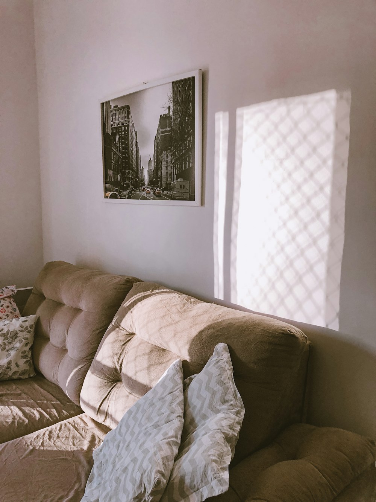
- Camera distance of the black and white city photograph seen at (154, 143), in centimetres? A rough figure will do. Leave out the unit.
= 229
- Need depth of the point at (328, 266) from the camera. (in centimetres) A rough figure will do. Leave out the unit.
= 174
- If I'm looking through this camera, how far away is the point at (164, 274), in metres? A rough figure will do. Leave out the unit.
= 2.35
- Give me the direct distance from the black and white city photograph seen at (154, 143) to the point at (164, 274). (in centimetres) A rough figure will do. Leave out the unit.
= 54
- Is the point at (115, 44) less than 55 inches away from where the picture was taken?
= No
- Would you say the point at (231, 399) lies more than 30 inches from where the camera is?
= Yes
